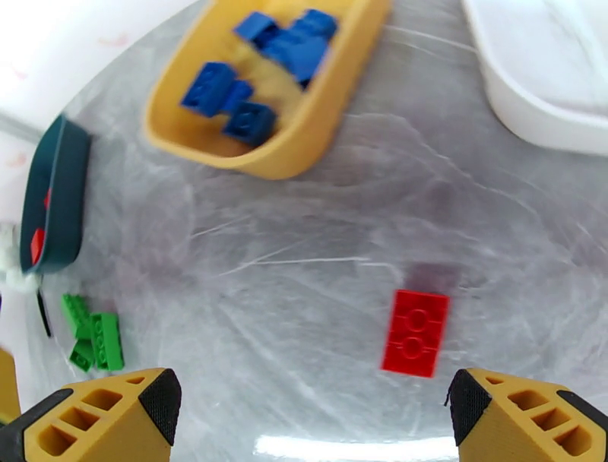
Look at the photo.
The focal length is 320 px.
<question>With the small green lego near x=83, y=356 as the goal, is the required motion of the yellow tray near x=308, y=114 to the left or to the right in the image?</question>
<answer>left</answer>
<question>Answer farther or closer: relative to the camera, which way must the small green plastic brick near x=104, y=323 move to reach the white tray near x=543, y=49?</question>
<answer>closer</answer>
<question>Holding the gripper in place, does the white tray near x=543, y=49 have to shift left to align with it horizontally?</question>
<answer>yes</answer>
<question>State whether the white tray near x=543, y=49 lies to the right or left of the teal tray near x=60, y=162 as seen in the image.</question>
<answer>right</answer>
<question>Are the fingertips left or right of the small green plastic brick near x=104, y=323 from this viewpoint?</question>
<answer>right</answer>
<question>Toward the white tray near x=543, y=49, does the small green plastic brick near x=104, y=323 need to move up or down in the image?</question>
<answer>up</answer>
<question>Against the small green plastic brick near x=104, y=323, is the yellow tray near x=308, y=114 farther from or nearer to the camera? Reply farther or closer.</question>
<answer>closer</answer>
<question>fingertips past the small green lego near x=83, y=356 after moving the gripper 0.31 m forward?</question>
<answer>yes</answer>
